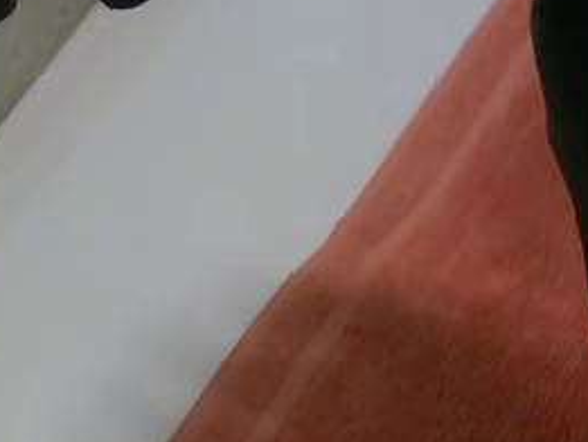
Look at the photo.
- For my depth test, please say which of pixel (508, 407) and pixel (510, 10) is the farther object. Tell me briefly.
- Between pixel (508, 407) and pixel (510, 10), the object deeper in the scene is pixel (510, 10).
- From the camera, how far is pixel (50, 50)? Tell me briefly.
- The estimated depth of pixel (50, 50) from the camera is 660 millimeters.
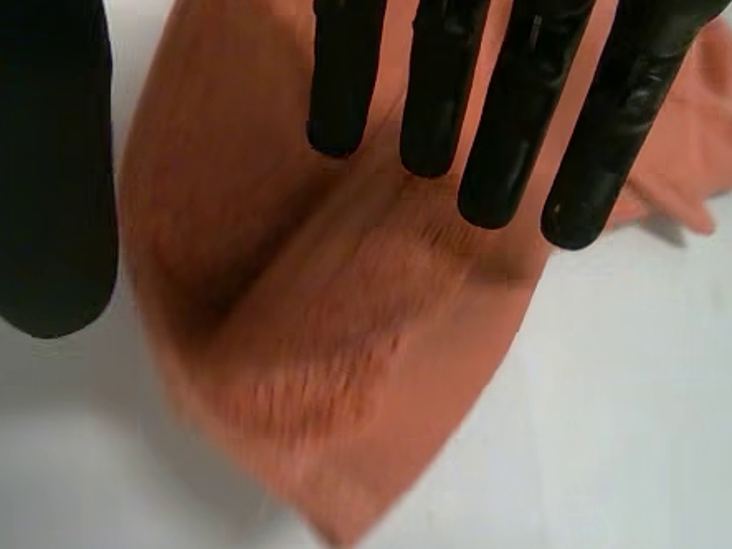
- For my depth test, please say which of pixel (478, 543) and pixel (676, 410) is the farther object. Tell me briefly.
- Between pixel (478, 543) and pixel (676, 410), the object deeper in the scene is pixel (676, 410).
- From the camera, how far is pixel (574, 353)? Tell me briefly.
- The estimated depth of pixel (574, 353) from the camera is 255 millimeters.
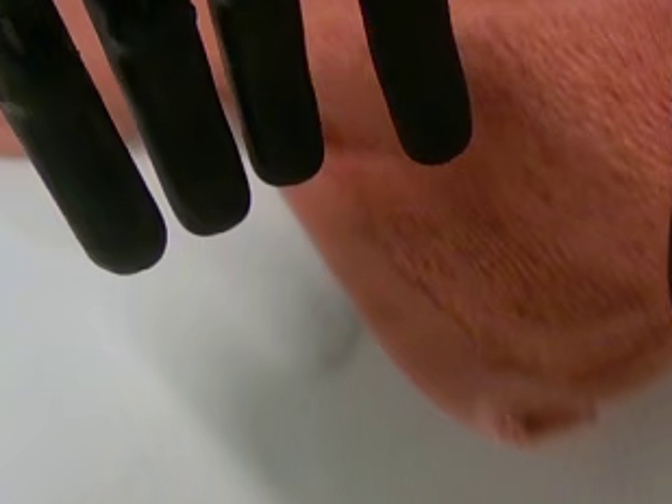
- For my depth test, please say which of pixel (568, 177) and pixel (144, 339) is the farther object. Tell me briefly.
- Between pixel (568, 177) and pixel (144, 339), the object deeper in the scene is pixel (144, 339).
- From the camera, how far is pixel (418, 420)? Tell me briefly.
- The estimated depth of pixel (418, 420) from the camera is 176 millimeters.
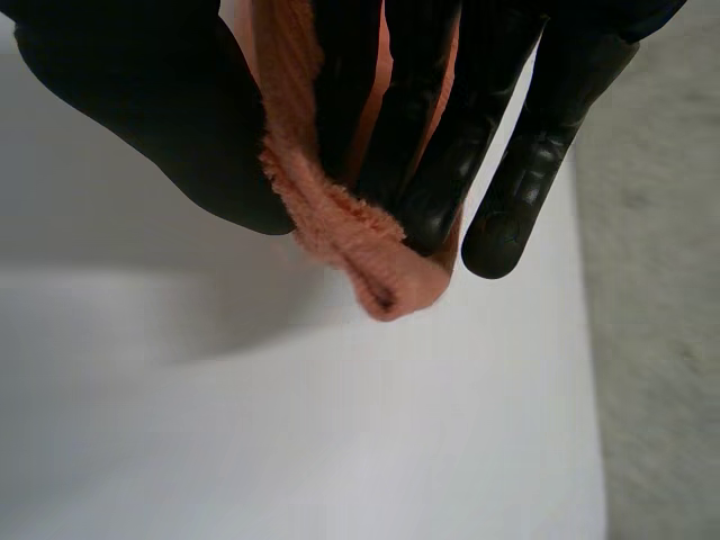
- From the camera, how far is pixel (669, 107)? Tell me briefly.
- The estimated depth of pixel (669, 107) from the camera is 562 millimeters.
